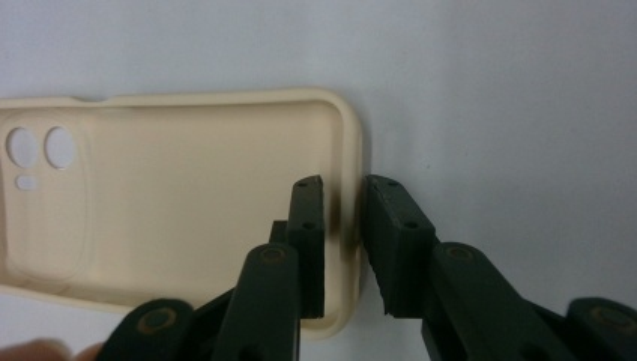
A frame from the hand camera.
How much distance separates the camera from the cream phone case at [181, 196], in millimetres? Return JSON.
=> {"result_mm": 128}
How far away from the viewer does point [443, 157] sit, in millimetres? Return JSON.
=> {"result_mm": 104}
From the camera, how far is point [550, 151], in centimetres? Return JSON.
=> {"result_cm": 9.7}
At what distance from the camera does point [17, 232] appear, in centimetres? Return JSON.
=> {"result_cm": 15.0}
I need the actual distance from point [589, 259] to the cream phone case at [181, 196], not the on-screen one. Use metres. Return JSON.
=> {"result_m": 0.139}
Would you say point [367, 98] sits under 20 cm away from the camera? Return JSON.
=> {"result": true}
